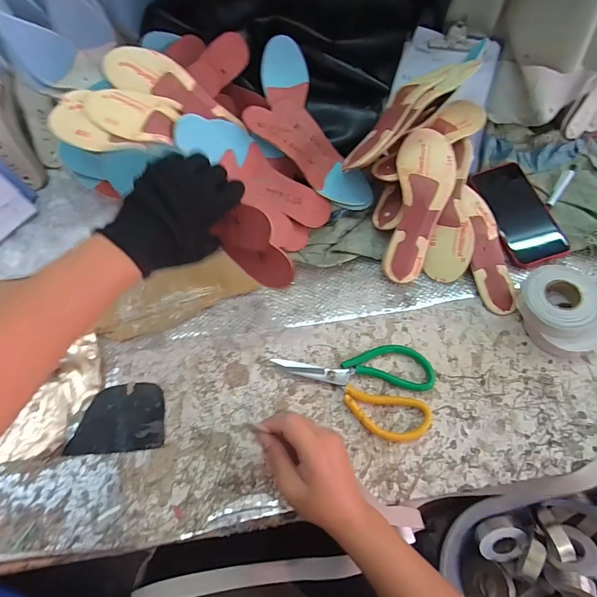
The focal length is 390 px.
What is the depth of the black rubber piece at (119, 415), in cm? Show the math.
Edges: (63, 449), (164, 439)
True size ≈ 12.1 cm
Size in pixels = √((164 - 63)² + (449 - 439)²) = 101 px
Depth = focal length × true size / size in pixels = 390 × 12.1 / 101 = 46.7 cm
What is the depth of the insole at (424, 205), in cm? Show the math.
Edges: (430, 128), (408, 282)
True size ≈ 20.6 cm
Size in pixels = √((430 - 408)² + (282 - 128)²) = 156 px
Depth = focal length × true size / size in pixels = 390 × 20.6 / 156 = 51.5 cm
